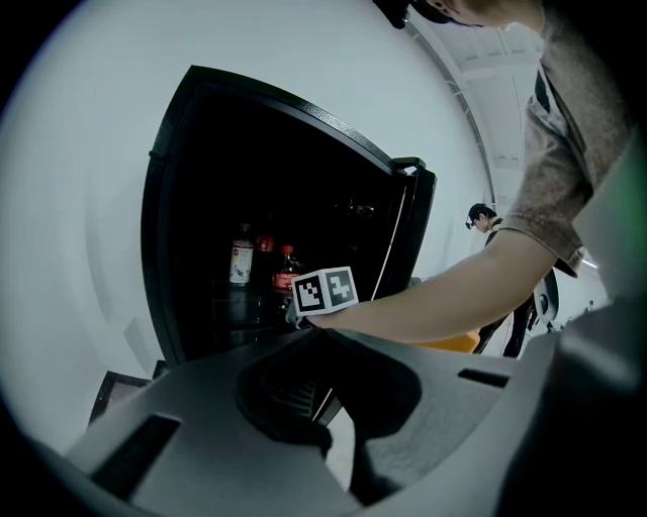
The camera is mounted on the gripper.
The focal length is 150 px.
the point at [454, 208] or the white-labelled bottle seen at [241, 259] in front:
The white-labelled bottle seen at [241, 259].
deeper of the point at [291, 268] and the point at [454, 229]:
The point at [454, 229].
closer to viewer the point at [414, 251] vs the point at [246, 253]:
The point at [414, 251].
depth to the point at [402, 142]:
28.7 inches.
